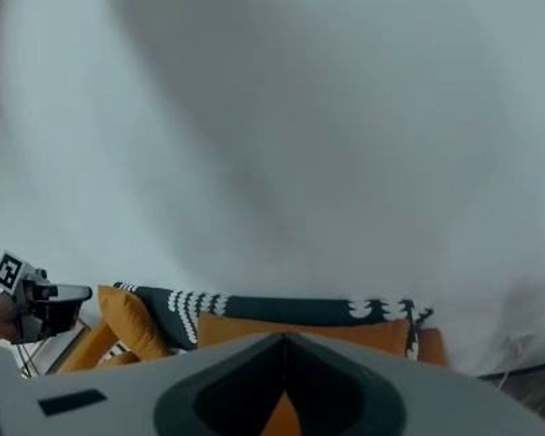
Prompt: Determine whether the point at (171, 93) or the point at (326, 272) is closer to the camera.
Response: the point at (171, 93)

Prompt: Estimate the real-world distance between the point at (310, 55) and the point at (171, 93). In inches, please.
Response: about 9.1 inches

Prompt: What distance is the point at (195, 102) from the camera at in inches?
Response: about 11.6 inches

